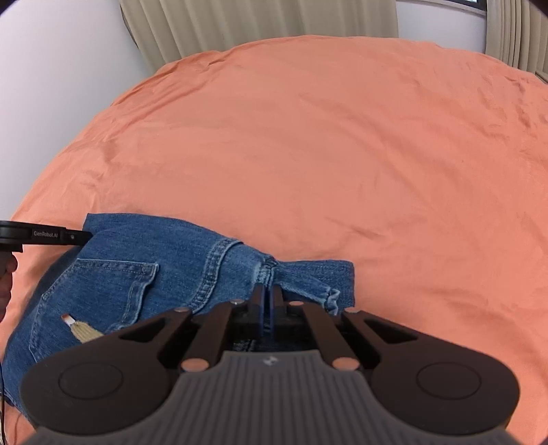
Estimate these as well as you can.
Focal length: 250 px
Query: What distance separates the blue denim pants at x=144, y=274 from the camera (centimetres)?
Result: 15.4 cm.
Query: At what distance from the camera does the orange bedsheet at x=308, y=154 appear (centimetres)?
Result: 22.3 cm.
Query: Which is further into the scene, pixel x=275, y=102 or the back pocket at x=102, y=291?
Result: Pixel x=275, y=102.
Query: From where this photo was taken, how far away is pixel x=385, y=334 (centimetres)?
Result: 7.3 cm.
